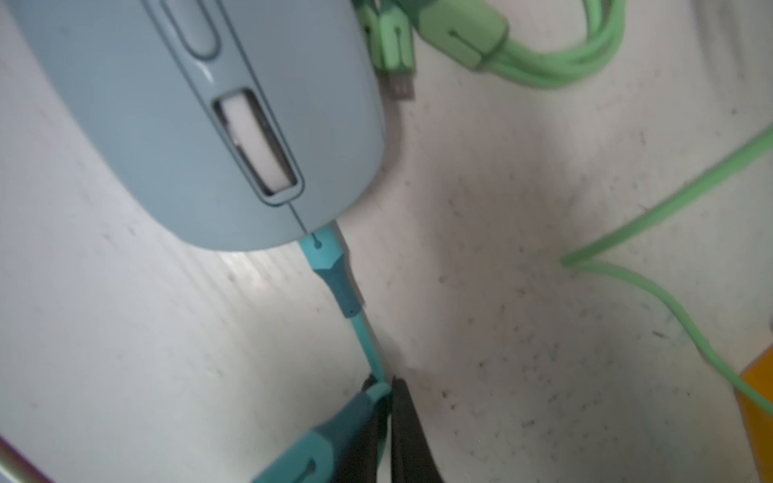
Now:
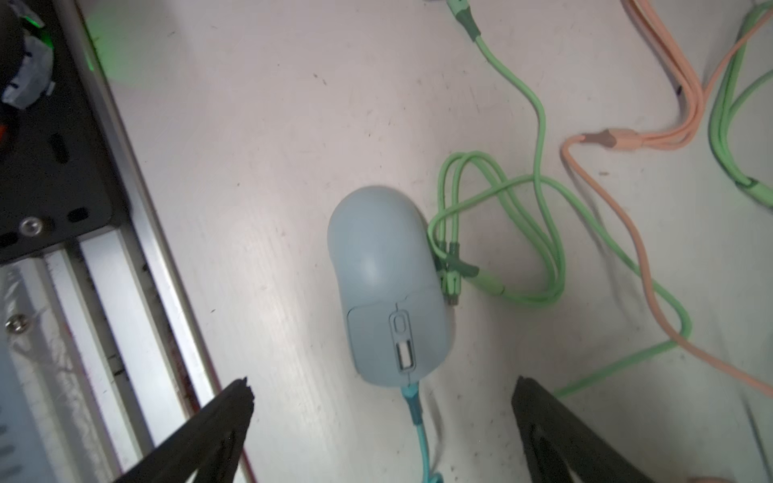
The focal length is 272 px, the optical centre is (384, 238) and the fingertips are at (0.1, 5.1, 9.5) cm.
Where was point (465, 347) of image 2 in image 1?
[444, 188]
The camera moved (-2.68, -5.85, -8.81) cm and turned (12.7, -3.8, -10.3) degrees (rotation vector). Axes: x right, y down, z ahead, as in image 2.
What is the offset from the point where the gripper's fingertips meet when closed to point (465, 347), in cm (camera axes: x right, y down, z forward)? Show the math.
Same point in image 1: (444, 188)
Lens distortion: small, but non-square pixels can throw off triangulation
Estimated depth ≈ 17.8 cm
Right of the camera ≈ 5.3 cm
Down from the camera ≈ 6.7 cm
From the fingertips = (right, down, depth) - fingertips = (5.3, 6.7, 17.8) - (0.1, 5.1, 9.5) = (5.2, 1.6, 8.3) cm
If I closed now, would that point be between the fingertips? no
